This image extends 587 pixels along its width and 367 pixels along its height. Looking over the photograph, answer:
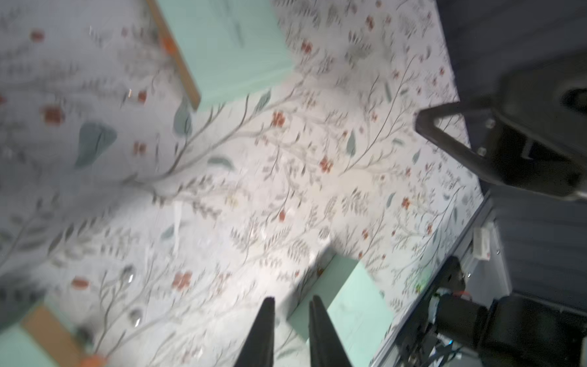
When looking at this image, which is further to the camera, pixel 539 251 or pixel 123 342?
pixel 539 251

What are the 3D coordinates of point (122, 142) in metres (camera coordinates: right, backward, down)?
(-0.124, -0.159, -0.028)

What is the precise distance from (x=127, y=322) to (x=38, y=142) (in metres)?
0.126

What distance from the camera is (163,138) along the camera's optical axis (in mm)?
173

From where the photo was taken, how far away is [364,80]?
30.0 centimetres

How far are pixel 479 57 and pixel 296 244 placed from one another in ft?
1.622

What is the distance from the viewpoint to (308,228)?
0.245m

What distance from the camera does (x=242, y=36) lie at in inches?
6.79

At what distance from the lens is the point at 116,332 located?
154 mm

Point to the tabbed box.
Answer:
(6,357)

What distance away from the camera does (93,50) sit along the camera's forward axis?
152mm

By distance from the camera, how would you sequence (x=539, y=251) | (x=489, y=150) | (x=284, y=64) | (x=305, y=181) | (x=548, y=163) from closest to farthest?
(x=548, y=163)
(x=489, y=150)
(x=284, y=64)
(x=305, y=181)
(x=539, y=251)

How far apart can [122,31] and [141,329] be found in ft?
0.675

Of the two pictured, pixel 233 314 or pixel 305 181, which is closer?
pixel 233 314

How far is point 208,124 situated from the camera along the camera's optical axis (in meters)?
0.191

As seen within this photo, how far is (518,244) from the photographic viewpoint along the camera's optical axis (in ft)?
1.697

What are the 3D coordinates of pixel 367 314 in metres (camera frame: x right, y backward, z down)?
(0.079, -0.241, 0.133)

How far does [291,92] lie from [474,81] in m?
0.435
